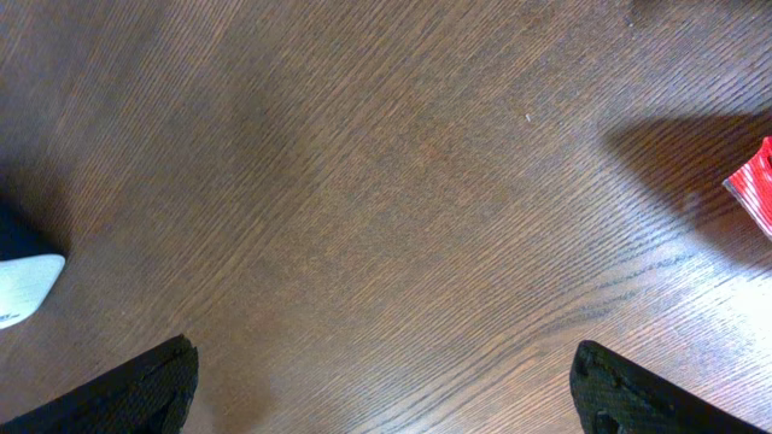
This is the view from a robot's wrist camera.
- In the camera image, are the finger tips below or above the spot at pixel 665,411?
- Above.
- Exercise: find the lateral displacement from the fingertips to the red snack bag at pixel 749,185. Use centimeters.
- 14.5cm to the right.
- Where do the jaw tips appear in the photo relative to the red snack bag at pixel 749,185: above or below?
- Below.
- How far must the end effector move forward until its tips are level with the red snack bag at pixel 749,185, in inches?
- 2.9in.
